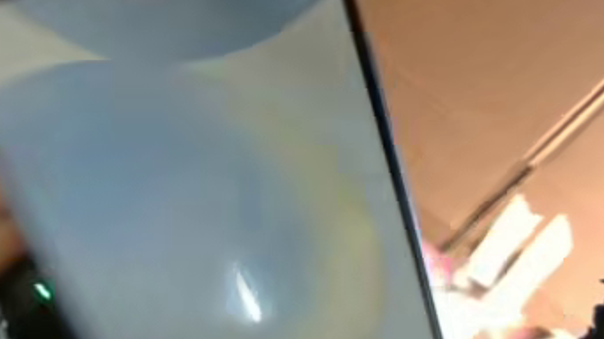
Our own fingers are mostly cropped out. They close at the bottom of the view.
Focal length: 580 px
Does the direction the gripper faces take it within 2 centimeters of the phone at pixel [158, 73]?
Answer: no
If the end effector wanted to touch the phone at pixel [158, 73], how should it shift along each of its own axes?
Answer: left by 2.1 centimeters; up by 3.5 centimeters; forward by 2.5 centimeters
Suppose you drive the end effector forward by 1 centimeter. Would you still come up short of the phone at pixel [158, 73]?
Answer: yes
